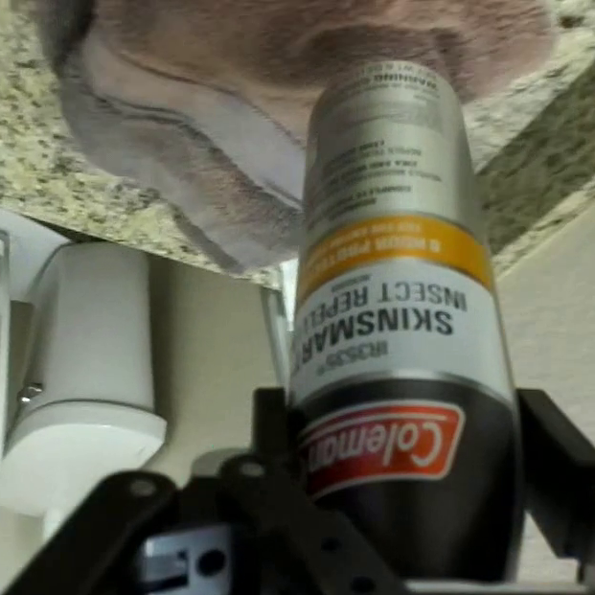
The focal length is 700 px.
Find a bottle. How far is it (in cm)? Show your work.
Location: (395, 279)
Endpoints: (291, 348), (499, 311)
Size in pixels = sqrt((499 - 291)^2 + (348 - 311)^2) = 211 px
Real size ≈ 4.9 cm
Distance = focal length * real size / size in pixels = 700 * 4.9 / 211 = 16.3 cm
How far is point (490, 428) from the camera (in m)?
0.141
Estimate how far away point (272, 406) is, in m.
0.152
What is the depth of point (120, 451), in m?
1.077
